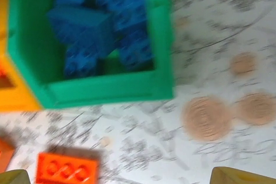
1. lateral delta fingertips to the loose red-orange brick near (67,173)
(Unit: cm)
5 centimetres left
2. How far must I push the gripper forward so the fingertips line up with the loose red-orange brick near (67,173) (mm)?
98 millimetres
